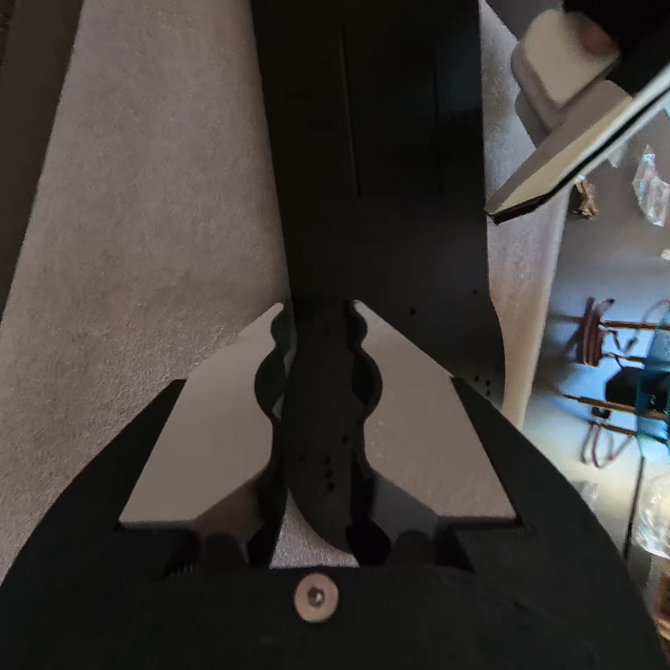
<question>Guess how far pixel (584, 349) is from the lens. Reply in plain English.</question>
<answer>Measured from the camera, pixel (584, 349) is 12.7 inches away.</answer>
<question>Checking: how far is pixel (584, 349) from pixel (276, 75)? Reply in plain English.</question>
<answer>A straight line from pixel (584, 349) to pixel (276, 75) would be 12.4 inches long.</answer>
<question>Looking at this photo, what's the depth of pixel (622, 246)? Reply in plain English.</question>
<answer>The distance from the camera to pixel (622, 246) is 13.6 inches.</answer>
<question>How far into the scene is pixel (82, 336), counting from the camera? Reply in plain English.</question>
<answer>Pixel (82, 336) is at a depth of 4.3 inches.</answer>
